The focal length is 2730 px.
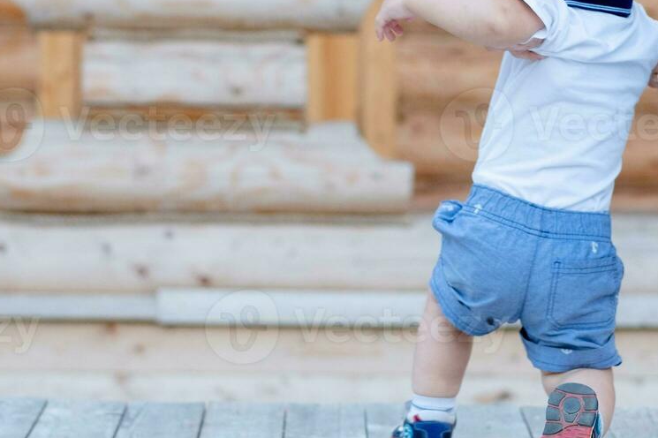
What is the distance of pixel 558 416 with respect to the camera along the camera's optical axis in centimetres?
435

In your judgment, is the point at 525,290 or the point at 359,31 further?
the point at 359,31

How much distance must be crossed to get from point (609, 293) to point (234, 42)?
322 centimetres

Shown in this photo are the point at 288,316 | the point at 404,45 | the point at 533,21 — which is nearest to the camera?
the point at 533,21

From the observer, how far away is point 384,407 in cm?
573

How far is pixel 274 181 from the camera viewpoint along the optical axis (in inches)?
298

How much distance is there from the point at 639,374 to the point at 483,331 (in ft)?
9.71

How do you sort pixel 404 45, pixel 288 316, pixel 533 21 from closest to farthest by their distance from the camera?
pixel 533 21, pixel 288 316, pixel 404 45

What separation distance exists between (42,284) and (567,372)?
3.18 meters

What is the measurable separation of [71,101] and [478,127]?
5.15 feet

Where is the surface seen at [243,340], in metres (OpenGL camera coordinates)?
(-0.24, -0.33, -7.53)

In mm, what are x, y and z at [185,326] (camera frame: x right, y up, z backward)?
(-394, -296, -7526)

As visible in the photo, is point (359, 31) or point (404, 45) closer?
point (359, 31)

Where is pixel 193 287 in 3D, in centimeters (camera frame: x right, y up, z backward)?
(-37, -19, -755)

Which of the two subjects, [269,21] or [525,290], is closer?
[525,290]

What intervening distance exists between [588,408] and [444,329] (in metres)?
0.53

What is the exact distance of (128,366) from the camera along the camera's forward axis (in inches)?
300

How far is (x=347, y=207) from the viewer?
7.62m

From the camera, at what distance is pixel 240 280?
7532mm

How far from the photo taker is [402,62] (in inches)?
410

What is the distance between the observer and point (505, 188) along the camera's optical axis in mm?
4605

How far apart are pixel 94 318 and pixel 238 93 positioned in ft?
2.45

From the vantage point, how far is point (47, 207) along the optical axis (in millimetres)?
7627
